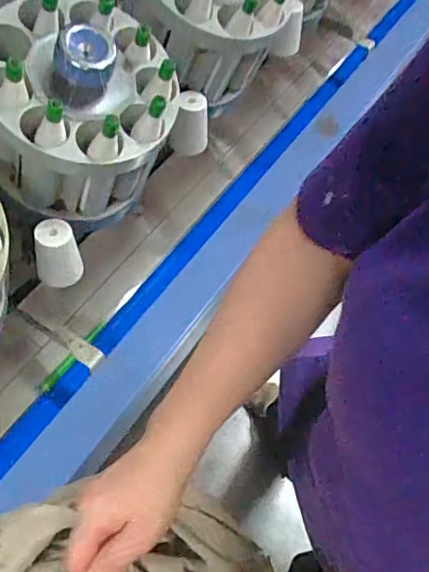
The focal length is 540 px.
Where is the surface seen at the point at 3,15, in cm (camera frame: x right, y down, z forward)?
(-26.2, -33.2, 68.7)

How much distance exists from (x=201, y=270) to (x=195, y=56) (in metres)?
0.48

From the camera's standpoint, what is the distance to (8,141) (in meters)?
0.65

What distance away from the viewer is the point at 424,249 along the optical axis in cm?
37.3

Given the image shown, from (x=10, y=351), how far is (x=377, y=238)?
3.140 feet

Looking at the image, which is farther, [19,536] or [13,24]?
[13,24]

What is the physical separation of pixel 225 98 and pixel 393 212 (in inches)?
27.60

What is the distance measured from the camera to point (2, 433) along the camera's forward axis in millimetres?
1116

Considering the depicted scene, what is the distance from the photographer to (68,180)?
2.321 ft

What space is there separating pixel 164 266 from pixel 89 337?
0.26 metres

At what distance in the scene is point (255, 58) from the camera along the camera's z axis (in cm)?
91.3

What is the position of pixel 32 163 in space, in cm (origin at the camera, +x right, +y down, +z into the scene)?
(-22.8, -15.1, 68.1)

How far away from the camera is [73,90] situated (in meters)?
0.67

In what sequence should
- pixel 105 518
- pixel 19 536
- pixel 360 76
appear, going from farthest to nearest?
pixel 360 76 → pixel 19 536 → pixel 105 518

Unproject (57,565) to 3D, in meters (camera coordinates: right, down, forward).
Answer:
(-0.147, 0.261, 0.478)

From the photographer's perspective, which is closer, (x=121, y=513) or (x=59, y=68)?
(x=121, y=513)

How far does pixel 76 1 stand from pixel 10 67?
0.21 metres

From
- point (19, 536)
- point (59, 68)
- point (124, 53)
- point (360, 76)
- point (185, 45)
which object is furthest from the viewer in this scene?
point (360, 76)

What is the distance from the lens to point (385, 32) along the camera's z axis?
1.58m

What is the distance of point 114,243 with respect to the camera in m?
1.48

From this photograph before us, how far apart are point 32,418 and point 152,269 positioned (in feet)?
1.67

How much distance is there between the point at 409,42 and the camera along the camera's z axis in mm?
1567

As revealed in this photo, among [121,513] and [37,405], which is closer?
[121,513]
